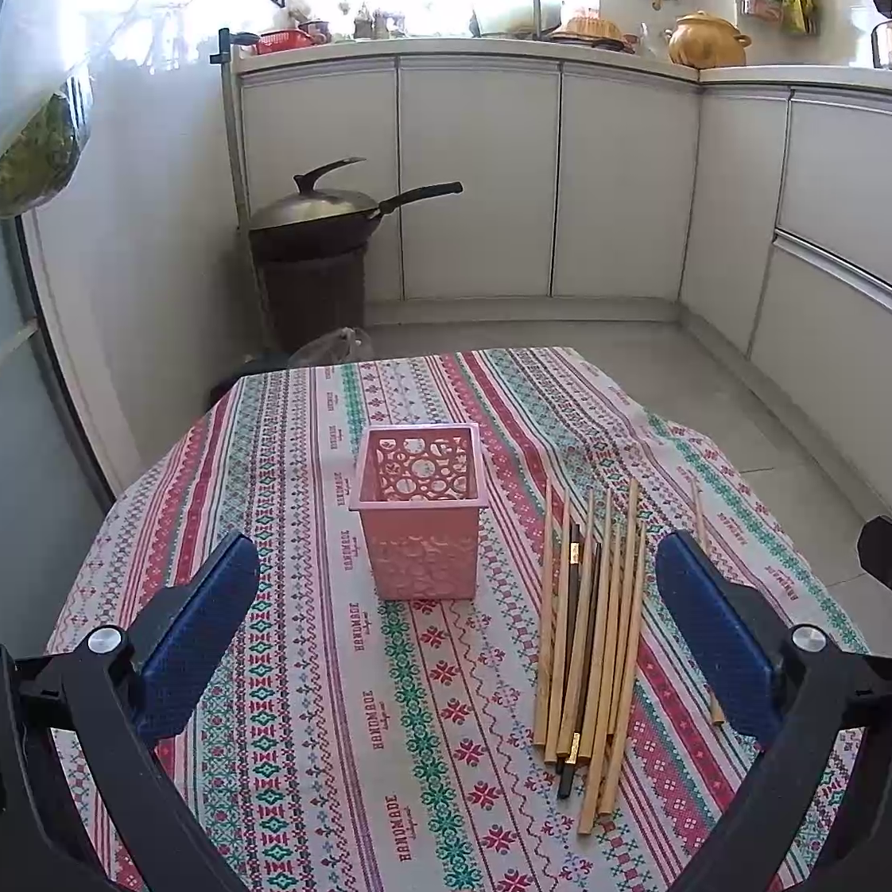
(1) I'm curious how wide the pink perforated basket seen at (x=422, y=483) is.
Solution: Approx. 6.8 cm.
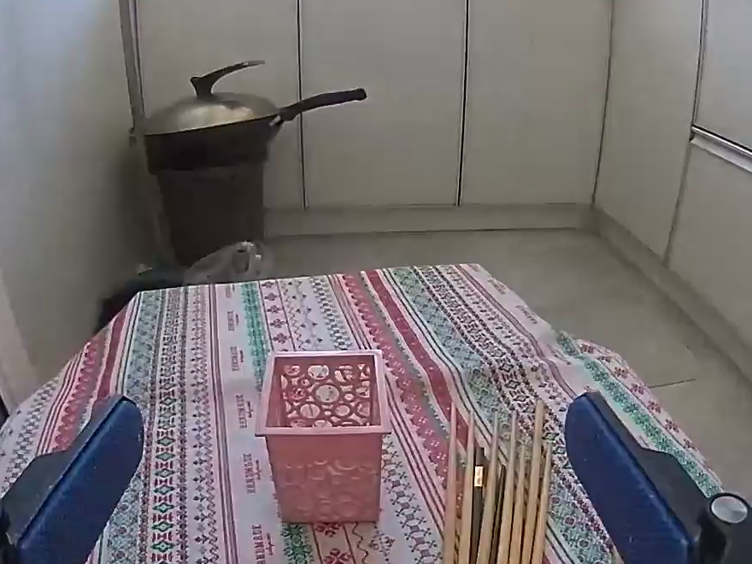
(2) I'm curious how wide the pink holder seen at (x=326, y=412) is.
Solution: Approx. 6.8 cm.
